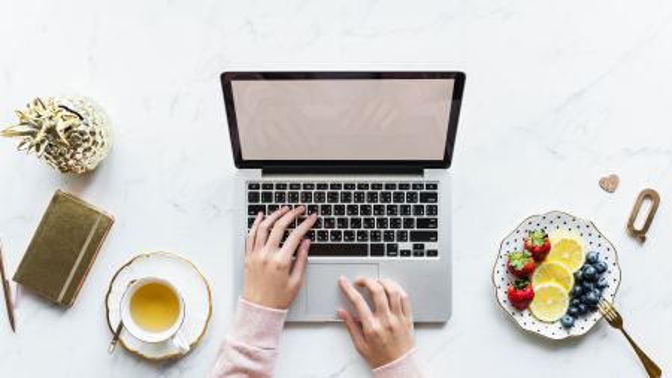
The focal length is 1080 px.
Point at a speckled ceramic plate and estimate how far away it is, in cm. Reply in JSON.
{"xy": [590, 245], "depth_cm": 153.7}
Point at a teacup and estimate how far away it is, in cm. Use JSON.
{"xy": [154, 313], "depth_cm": 152.0}
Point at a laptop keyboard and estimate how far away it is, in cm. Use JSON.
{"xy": [357, 215], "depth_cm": 152.3}
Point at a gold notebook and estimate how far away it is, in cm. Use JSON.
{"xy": [63, 248], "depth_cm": 154.5}
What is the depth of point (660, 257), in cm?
155.5
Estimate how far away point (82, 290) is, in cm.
155.9
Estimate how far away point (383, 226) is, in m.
1.523
